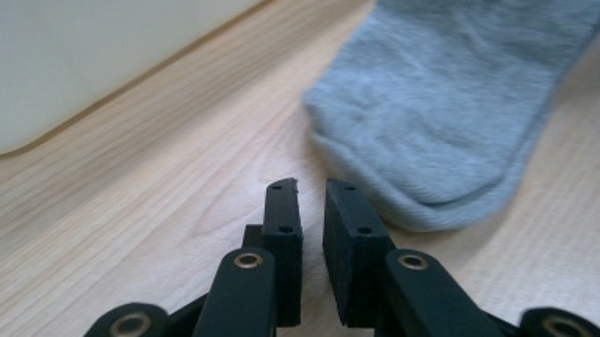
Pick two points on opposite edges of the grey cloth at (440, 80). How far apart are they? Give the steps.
Actual size ≈ 8.2 cm
Opposite edges: (352, 34), (540, 132)
Apparent size = √((540 − 352)² + (132 − 34)²) = 212 px
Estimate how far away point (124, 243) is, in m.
0.117
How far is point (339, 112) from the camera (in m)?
0.113
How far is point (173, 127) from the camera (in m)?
0.144
